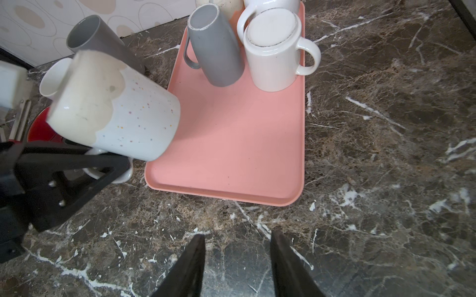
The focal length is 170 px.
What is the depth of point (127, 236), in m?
0.282
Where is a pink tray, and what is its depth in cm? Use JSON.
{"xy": [233, 155], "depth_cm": 27.5}
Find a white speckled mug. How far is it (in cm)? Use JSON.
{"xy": [113, 111], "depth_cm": 15.1}
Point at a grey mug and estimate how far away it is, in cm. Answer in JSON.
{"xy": [210, 34], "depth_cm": 24.3}
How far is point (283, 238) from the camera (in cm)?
22.2
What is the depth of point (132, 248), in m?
0.273
